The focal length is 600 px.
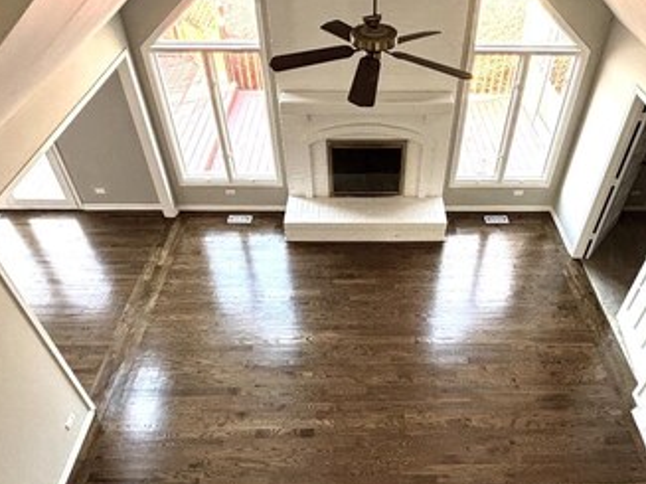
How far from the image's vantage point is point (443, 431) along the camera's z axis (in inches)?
183

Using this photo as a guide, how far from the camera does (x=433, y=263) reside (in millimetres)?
6226

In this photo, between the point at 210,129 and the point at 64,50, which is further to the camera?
the point at 210,129

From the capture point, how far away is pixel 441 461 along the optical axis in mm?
4466

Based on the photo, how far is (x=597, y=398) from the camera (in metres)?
4.85

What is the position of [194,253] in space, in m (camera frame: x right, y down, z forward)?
(-1.35, 0.14, 6.49)

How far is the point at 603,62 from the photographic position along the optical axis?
5552 mm

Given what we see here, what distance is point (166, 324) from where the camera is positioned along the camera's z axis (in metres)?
5.69

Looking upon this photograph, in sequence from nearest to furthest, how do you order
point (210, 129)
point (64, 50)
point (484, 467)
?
point (64, 50) → point (484, 467) → point (210, 129)

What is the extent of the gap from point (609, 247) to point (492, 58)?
2393 mm

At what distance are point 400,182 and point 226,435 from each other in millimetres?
3261

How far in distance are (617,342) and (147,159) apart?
5.06 metres

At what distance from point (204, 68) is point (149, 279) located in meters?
2.18

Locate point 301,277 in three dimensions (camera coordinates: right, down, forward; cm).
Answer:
(-20, 37, 612)

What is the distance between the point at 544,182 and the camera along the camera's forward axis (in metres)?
6.60

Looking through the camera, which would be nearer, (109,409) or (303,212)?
(109,409)

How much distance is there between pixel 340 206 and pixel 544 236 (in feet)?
7.55

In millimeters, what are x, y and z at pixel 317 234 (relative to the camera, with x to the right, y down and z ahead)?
(-45, -78, 6508)

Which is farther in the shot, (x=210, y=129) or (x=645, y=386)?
(x=210, y=129)

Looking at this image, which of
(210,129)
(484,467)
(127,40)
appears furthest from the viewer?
(210,129)

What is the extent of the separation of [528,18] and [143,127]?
3947mm

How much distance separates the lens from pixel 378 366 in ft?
17.0

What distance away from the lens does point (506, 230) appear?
261 inches
